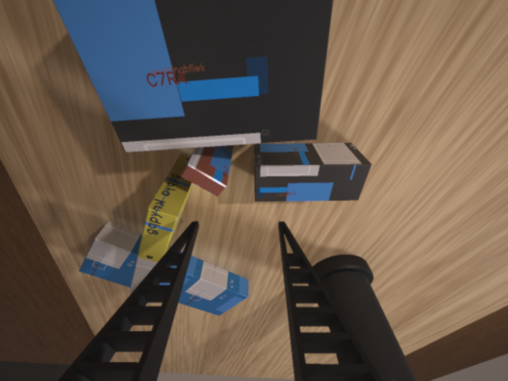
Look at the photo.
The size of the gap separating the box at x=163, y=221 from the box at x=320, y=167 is 52 mm.
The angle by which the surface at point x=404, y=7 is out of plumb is 90 degrees.
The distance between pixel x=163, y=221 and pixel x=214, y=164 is 51 mm.
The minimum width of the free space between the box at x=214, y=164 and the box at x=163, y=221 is 22 mm.
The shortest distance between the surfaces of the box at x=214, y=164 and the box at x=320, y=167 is 19 mm.
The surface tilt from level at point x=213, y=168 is 90 degrees.
